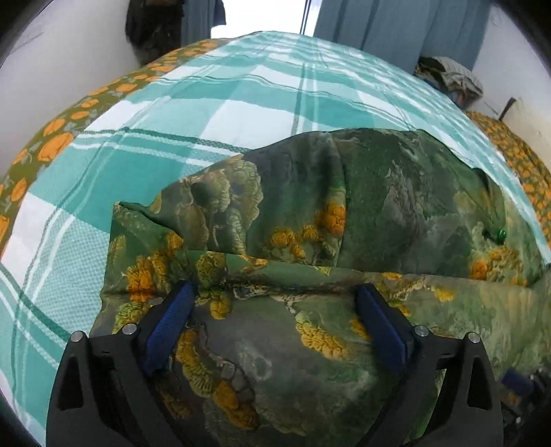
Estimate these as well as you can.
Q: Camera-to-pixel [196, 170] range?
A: 13.0 centimeters from the camera.
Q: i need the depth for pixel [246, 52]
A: Roughly 36.4 centimeters.
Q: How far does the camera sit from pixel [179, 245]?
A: Around 9.3 centimeters.
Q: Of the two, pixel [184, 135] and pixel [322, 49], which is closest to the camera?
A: It looks like pixel [184, 135] is nearer.
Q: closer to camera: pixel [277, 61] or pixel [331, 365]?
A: Pixel [331, 365], I think.
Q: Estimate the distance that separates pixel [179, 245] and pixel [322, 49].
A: Roughly 90.3 centimeters.
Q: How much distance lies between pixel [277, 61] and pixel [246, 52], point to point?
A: It's about 11.3 centimeters.
